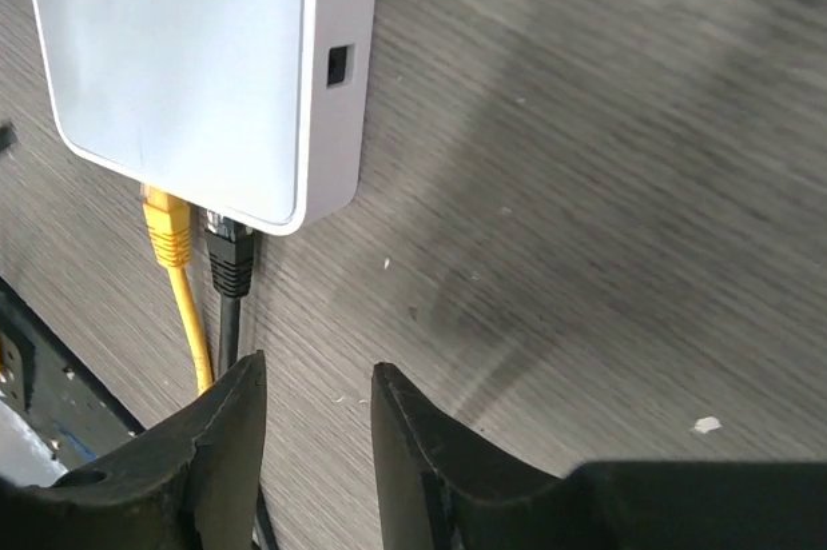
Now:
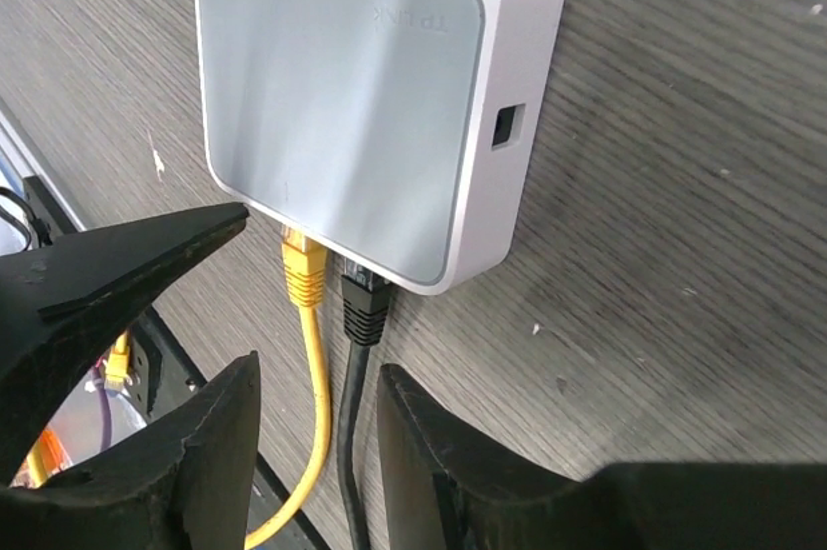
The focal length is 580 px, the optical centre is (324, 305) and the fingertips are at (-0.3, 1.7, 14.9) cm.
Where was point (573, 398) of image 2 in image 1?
[424, 323]
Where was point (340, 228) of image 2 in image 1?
[193, 178]
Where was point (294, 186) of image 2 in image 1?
[146, 141]
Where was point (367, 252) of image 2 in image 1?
[222, 198]
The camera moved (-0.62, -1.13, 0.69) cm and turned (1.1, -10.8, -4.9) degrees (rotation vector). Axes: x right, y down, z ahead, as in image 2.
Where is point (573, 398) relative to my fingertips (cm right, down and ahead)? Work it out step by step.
Match in image 1: (424, 323)
Lens distortion: small
Without the rotation = (424, 323) rotated by (-1.1, 10.8, 4.9) degrees = (539, 349)
Shift in y = 349 - 398 = -49 px
Pixels from centre = 349 - 305 = 44 px
Depth = (focal length * move down - pixels from centre * move ahead) / shift = (580 * (-1.13) - 44 * 0.69) / (-49) = (-655.4 - 30.36) / (-49) = -685.76 / (-49) = 14.0 cm
Right of the camera = (x - centre x) * depth / focal length = (573 - 324) * 14.0 / 580 = 6.0 cm
Down from the camera = (y - centre y) * depth / focal length = (398 - 305) * 14.0 / 580 = 2.2 cm
From the fingertips = (right, down, depth) - fingertips = (6.0, 2.2, 14.0) - (-0.3, 1.7, 14.9) = (6.3, 0.5, -0.9) cm
Would closing now pinch that exact spot? no
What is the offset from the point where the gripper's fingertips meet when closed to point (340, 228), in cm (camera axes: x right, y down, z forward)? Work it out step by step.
Match in image 1: (193, 178)
Lens distortion: small
Without the rotation = (193, 178) rotated by (-1.1, 10.8, 4.9) degrees = (315, 187)
Shift in y = 187 - 228 = -41 px
Pixels from centre = 187 - 305 = -118 px
Depth = (focal length * move down - pixels from centre * move ahead) / shift = (580 * (-1.13) - (-118) * 0.69) / (-41) = (-655.4 - (-81.42)) / (-41) = -573.98 / (-41) = 14.0 cm
Right of the camera = (x - centre x) * depth / focal length = (340 - 324) * 14.0 / 580 = 0.4 cm
Down from the camera = (y - centre y) * depth / focal length = (228 - 305) * 14.0 / 580 = -1.9 cm
From the fingertips = (right, down, depth) - fingertips = (0.4, -1.9, 14.0) - (-0.3, 1.7, 14.9) = (0.7, -3.6, -0.9) cm
Would closing now pinch that exact spot? no
